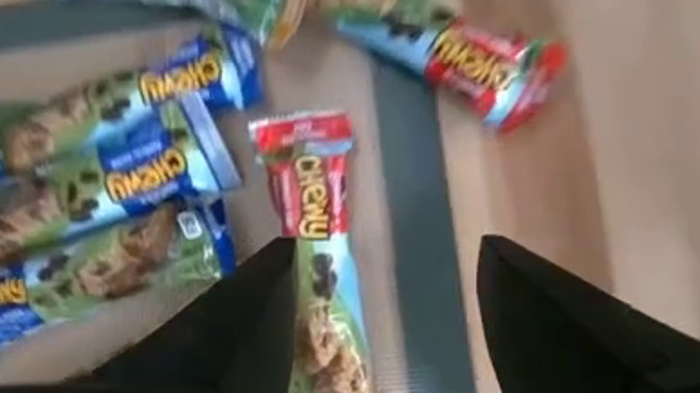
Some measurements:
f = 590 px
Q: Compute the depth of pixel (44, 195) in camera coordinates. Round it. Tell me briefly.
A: From the lens, pixel (44, 195) is about 24 centimeters away.
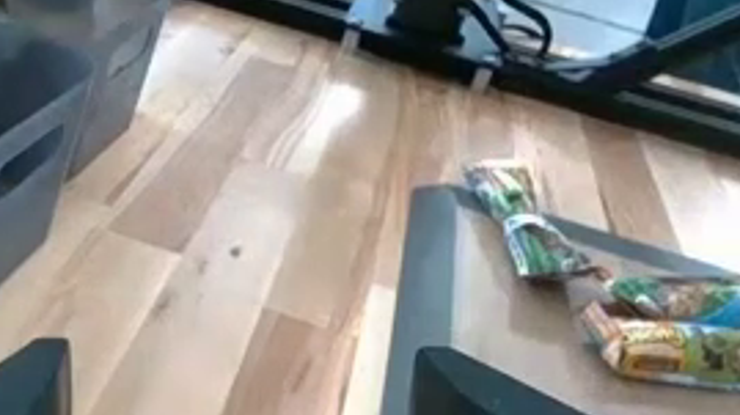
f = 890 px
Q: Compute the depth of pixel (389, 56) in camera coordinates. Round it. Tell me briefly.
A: From the lens, pixel (389, 56) is about 73 centimeters away.
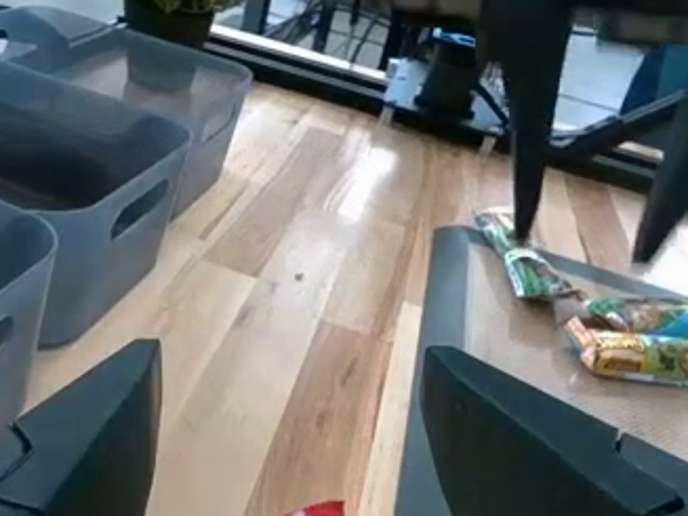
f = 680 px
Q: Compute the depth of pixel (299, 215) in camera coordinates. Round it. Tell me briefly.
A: From the lens, pixel (299, 215) is about 50 centimeters away.
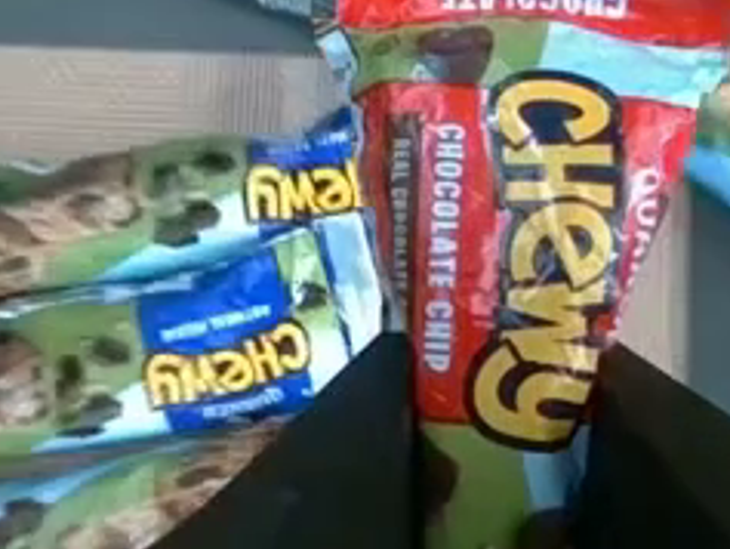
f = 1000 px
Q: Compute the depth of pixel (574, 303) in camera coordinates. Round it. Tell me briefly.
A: From the lens, pixel (574, 303) is about 9 centimeters away.
